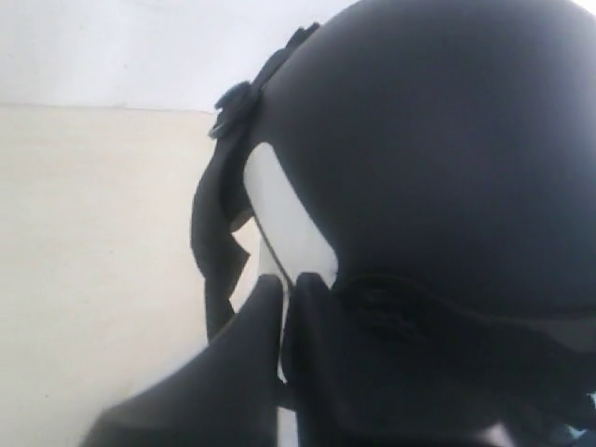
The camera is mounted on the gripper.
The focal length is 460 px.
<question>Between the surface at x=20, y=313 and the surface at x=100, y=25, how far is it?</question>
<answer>33 cm.</answer>
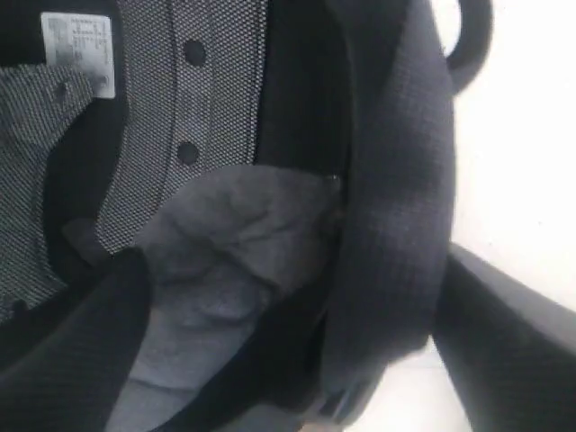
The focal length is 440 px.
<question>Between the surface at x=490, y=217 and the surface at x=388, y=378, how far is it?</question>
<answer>10 cm.</answer>
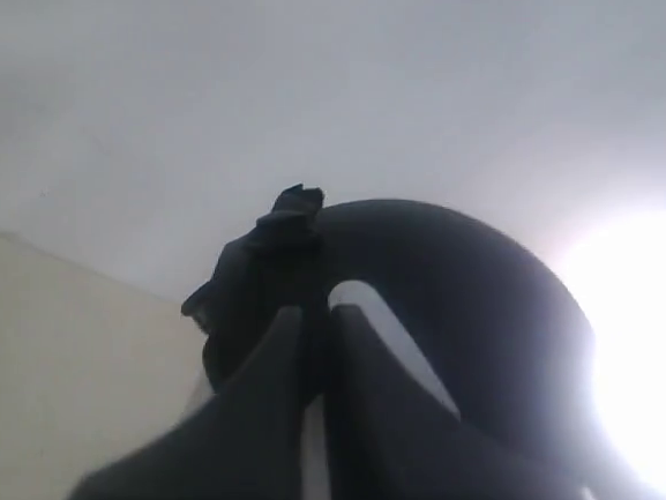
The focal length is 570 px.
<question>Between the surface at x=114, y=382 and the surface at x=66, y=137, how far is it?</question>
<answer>29 cm.</answer>
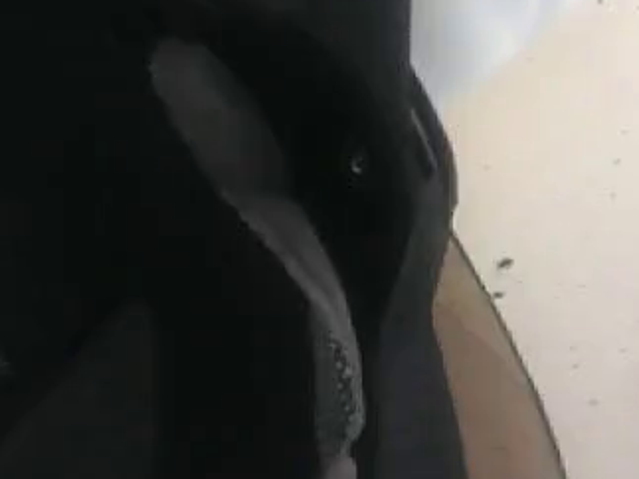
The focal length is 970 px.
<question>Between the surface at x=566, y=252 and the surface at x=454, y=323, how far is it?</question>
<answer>5 cm.</answer>
